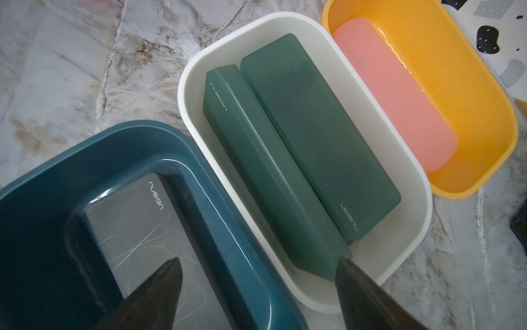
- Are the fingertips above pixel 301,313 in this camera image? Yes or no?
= Yes.
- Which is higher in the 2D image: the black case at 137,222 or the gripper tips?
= The black case at 137,222.
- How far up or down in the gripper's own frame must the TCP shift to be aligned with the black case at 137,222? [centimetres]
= down: 3.2
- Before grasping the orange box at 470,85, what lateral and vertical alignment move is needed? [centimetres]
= right: 26.2 and up: 6.6
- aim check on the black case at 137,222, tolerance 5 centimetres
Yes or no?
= No.
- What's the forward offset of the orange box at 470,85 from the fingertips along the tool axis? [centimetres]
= 18.6
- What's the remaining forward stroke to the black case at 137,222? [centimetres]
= 6.5
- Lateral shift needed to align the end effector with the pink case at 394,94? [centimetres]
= right: 17.6
